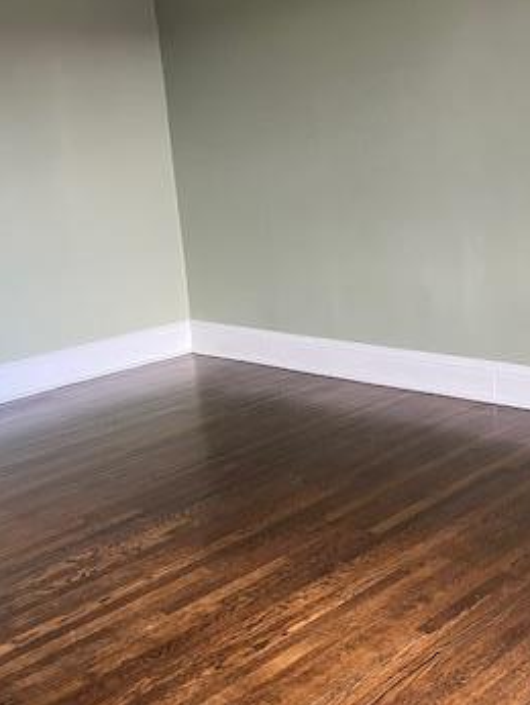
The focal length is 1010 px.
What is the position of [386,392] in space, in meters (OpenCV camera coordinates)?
(0.62, 0.20, 5.10)

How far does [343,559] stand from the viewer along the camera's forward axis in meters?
3.24

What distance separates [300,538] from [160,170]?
10.9 feet

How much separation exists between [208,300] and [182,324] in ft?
0.88

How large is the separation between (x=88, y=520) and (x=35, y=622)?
777mm

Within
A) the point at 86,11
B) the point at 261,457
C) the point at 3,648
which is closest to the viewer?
the point at 3,648

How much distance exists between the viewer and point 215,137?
232 inches

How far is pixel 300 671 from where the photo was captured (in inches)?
102

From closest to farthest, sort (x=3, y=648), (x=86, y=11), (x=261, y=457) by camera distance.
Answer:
(x=3, y=648) < (x=261, y=457) < (x=86, y=11)

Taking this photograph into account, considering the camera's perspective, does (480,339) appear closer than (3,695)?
No

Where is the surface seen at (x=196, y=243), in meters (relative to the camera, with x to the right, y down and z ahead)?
(-0.41, -0.66, 6.18)

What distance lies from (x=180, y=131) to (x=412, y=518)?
133 inches

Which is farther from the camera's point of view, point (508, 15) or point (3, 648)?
point (508, 15)

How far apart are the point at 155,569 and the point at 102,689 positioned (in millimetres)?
707

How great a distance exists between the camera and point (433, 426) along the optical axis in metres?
4.48

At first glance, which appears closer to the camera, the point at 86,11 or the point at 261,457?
the point at 261,457

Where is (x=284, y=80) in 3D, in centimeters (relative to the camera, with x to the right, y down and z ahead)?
(11, -144, 540)

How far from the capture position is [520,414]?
4.54 metres

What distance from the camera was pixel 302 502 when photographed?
375cm

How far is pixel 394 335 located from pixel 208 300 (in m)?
1.48

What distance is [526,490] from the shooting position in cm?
366

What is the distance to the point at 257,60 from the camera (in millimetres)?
5511

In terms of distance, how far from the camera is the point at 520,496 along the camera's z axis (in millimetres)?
3611
